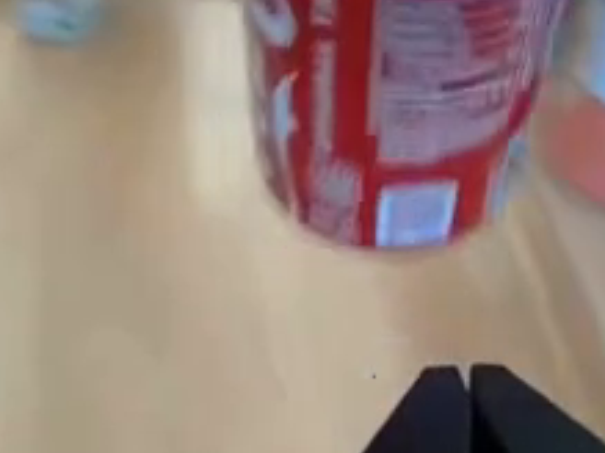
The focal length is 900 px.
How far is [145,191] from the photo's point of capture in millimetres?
549

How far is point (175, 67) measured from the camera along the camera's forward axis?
62.0 centimetres

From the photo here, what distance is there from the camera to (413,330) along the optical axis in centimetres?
49.3

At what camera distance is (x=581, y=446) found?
0.080 meters

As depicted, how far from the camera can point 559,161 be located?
364mm

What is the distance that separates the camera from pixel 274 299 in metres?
0.504

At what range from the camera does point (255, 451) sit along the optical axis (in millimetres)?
446

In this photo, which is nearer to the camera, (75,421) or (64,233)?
(75,421)

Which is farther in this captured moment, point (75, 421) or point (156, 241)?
point (156, 241)

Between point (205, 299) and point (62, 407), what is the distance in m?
0.095

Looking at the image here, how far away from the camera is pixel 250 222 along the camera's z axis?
538 millimetres

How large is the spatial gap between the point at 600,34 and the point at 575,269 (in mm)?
89

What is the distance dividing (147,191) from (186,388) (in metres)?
0.136

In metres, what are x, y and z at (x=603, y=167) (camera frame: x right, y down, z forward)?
(0.117, -0.023, 0.341)

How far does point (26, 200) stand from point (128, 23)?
6.65 inches

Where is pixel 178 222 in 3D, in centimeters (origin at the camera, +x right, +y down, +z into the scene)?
(-7.1, -0.2, 53.6)

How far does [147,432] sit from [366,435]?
0.356ft

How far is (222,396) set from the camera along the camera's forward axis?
46.5 cm

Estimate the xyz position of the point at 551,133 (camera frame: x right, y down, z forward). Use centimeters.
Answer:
(10.4, -3.8, 37.1)

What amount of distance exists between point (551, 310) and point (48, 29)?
37.4cm
